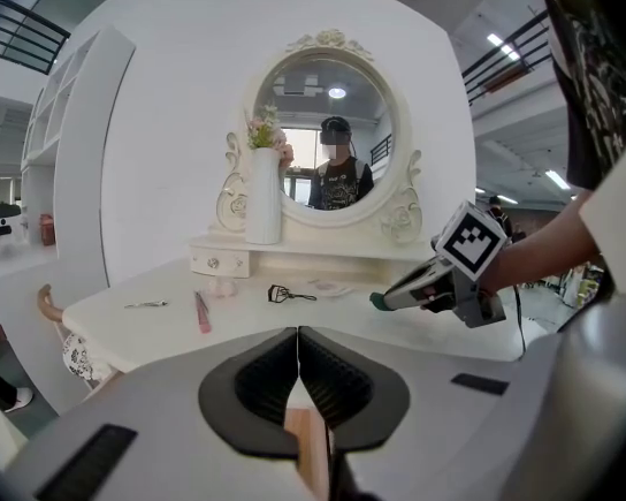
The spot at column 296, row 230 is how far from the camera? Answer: 516 mm.
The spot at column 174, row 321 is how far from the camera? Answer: 212 mm.
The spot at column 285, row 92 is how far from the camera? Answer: 442 mm.
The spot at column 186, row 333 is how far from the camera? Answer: 198 mm.
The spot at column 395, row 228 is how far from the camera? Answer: 527 mm.
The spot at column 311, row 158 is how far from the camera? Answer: 501 mm.
